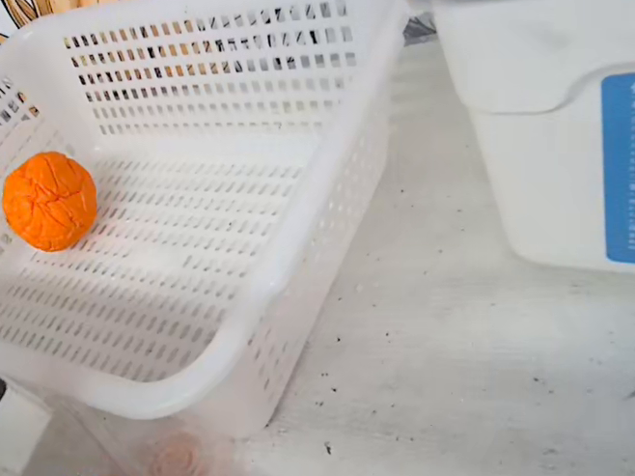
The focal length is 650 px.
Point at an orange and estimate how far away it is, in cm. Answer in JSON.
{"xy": [48, 201], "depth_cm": 46.7}
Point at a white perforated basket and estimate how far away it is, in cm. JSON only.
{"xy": [215, 92], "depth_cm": 47.2}
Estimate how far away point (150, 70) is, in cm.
49.3
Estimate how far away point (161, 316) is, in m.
0.418
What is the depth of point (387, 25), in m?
0.314
